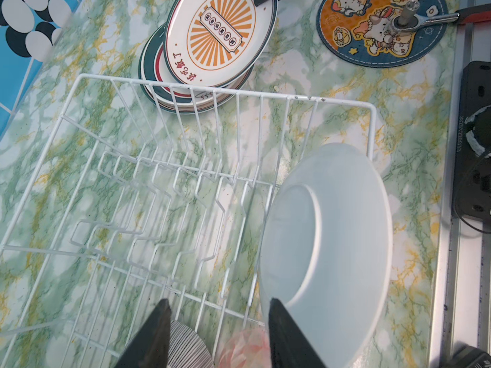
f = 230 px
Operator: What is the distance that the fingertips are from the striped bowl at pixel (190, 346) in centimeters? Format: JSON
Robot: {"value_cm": 18.0}
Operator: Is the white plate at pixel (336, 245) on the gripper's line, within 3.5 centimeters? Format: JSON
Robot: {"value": false}
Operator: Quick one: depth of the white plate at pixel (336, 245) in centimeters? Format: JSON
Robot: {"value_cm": 14.6}
